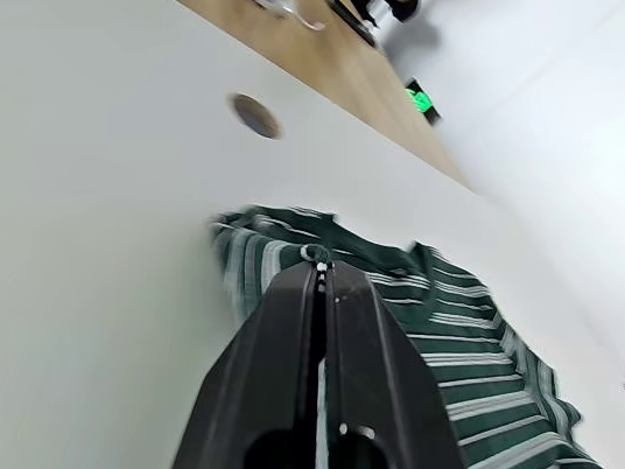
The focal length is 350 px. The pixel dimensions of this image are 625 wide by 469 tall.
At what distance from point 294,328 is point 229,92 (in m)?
0.281

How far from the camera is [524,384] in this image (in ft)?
1.012

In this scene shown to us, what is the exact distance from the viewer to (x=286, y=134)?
324 millimetres

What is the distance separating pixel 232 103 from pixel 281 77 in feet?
0.388

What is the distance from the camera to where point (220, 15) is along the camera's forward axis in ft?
1.269

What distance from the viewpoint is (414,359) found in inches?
2.39

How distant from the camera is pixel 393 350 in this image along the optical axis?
6.1 centimetres

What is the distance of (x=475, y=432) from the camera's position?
0.737 feet

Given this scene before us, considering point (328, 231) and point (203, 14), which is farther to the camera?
point (203, 14)

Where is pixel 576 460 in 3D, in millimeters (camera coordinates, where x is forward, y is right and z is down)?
(274, 222, 189)

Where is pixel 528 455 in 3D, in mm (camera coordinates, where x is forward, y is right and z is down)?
(246, 161, 164)

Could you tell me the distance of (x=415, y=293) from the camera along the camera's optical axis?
0.922 feet

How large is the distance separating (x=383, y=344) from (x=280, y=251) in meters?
0.128

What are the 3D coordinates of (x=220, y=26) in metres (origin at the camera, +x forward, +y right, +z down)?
(0.371, -0.090, -0.207)

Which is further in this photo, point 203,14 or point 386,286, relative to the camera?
point 203,14

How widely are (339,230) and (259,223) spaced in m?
0.074

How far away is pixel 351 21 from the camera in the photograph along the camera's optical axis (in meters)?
0.814

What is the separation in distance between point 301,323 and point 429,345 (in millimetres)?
215

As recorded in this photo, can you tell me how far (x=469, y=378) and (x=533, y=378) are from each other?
0.120m

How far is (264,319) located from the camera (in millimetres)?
68
